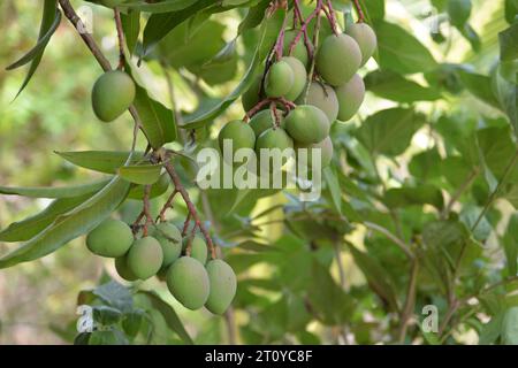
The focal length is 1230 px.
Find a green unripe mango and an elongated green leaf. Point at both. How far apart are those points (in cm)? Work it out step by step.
Green unripe mango: at (189, 282), depth ~ 152.2 cm
Elongated green leaf: at (249, 76), depth ~ 152.7 cm
Difference in the image plane ~ 26.6 cm
Depth difference = 152.7 - 152.2 = 0.5 cm
Total distance = sqrt(difference in the image plane**2 + depth difference**2) = sqrt(26.6**2 + 0.5**2) = 26.6 cm
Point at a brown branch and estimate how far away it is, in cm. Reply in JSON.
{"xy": [190, 206], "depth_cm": 154.4}
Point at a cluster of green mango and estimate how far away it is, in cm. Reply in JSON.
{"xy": [306, 96], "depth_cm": 149.9}
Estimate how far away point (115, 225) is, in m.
1.535
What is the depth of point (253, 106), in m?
1.564
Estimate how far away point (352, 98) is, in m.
1.553
